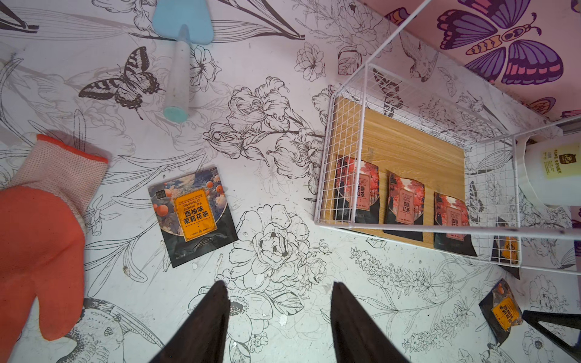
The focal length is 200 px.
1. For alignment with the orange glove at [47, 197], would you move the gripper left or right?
left
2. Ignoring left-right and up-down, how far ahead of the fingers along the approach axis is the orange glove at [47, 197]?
approx. 105mm
